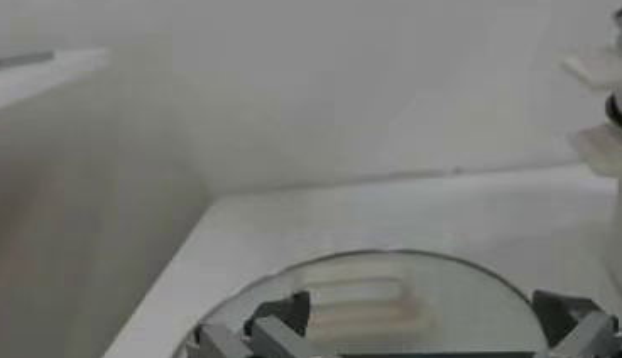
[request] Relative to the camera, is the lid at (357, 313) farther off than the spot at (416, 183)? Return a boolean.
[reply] False
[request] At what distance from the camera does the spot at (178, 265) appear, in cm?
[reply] I'd say 59 centimetres.
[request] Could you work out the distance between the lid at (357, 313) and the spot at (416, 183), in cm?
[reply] roughly 34 centimetres
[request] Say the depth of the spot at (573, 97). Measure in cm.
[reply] Maybe 66 centimetres.
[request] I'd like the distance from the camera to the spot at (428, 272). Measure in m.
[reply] It's 0.50 metres away.
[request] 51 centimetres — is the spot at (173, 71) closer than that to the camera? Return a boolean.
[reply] False
